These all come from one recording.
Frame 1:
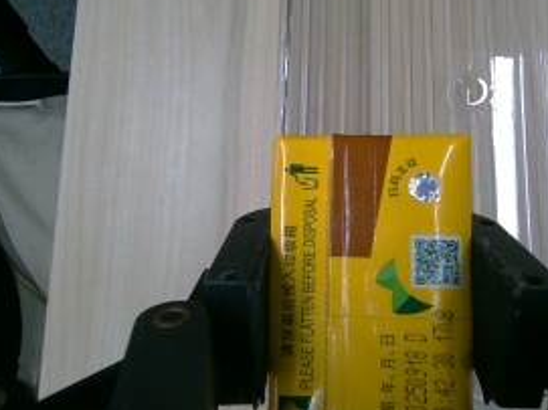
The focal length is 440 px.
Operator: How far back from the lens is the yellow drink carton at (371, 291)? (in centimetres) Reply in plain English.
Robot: The z-distance from the camera to the yellow drink carton at (371, 291) is 6.8 centimeters.
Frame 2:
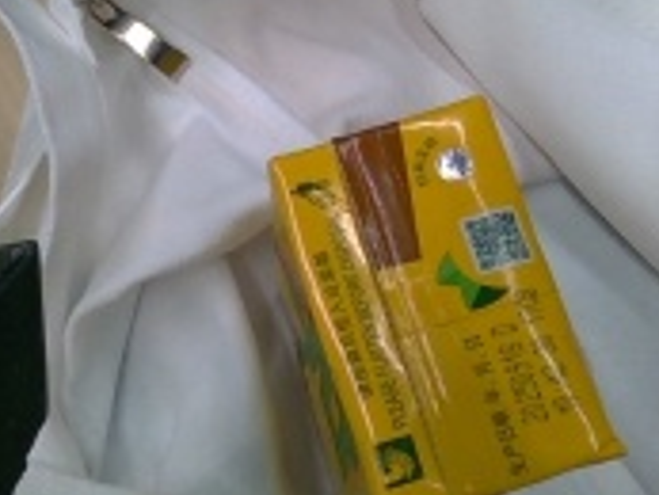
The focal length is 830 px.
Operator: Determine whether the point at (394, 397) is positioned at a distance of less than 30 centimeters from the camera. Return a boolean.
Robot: true
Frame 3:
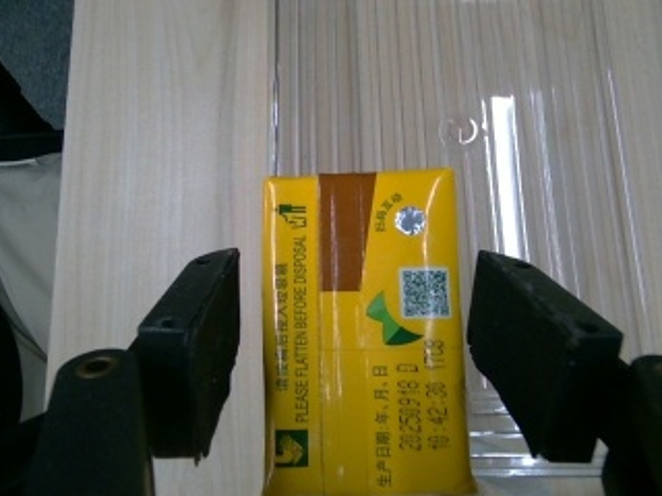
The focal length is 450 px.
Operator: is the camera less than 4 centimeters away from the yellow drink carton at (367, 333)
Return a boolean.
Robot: false
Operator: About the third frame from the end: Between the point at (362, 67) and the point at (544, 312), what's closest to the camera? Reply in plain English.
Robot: Of the point at (544, 312) and the point at (362, 67), the one nearer the lens is the point at (544, 312).
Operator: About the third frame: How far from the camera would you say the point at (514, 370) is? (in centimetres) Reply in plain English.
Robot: From where the picture was taken, the point at (514, 370) is about 8.3 centimeters away.
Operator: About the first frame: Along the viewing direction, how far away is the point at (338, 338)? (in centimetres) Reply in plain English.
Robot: The distance between the lens and the point at (338, 338) is 6.7 centimeters.
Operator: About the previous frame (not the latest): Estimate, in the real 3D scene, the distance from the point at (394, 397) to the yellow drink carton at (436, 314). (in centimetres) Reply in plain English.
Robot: Going straight from the point at (394, 397) to the yellow drink carton at (436, 314) covers 1.5 centimeters.
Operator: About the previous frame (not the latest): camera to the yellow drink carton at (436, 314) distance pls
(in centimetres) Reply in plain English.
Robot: Along the camera's viewing axis, the yellow drink carton at (436, 314) is 13.3 centimeters out.
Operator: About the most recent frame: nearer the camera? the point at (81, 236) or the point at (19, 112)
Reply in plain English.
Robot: The nearer to the camera, of the point at (81, 236) and the point at (19, 112), is the point at (81, 236).
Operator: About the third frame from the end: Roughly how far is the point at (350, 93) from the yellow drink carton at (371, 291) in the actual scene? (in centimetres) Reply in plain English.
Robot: A string stretched from the point at (350, 93) to the yellow drink carton at (371, 291) would measure 15.7 centimeters.
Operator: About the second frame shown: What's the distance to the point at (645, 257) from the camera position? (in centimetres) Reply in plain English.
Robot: The point at (645, 257) sits 25.0 centimeters from the camera.
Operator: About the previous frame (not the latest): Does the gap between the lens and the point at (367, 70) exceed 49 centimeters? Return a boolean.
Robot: false
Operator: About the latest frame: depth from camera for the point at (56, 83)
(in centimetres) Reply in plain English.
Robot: From the lens, the point at (56, 83) is about 91.0 centimeters away.
